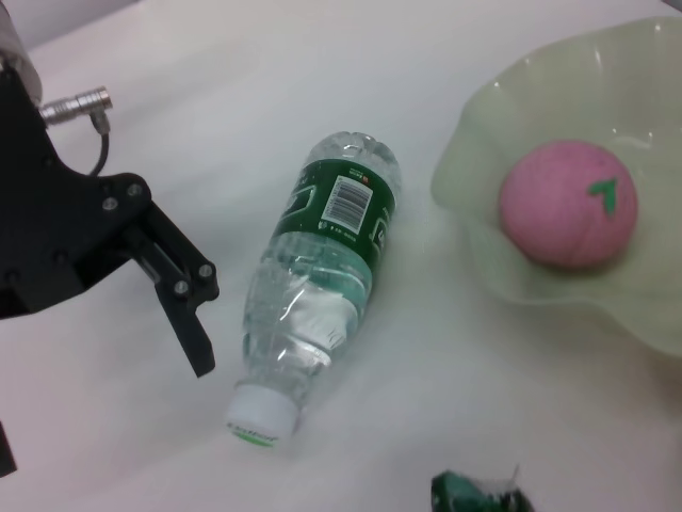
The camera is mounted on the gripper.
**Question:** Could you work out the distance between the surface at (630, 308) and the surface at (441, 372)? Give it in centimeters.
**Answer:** around 9.8 centimetres

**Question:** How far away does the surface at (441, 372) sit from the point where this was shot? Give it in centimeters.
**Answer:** around 32.5 centimetres

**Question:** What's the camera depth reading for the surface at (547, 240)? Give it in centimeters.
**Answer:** around 31.6 centimetres

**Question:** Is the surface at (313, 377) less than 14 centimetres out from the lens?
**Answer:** no

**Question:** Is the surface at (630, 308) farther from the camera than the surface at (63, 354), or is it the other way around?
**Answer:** the surface at (63, 354)

